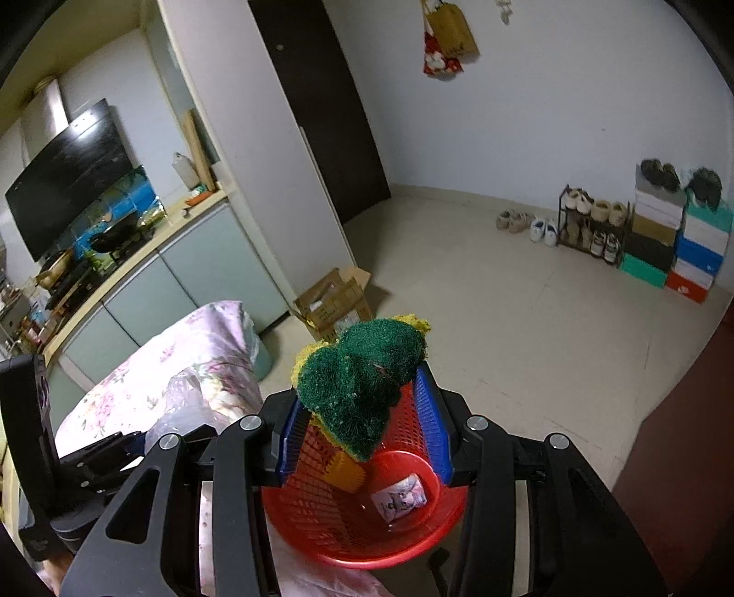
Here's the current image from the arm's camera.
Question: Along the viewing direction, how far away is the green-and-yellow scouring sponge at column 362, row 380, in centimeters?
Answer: roughly 9.3 centimetres

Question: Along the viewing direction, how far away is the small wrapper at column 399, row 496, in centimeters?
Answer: roughly 29.7 centimetres

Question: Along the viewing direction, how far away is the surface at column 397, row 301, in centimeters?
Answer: roughly 136.4 centimetres

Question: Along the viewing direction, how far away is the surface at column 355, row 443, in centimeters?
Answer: roughly 9.4 centimetres

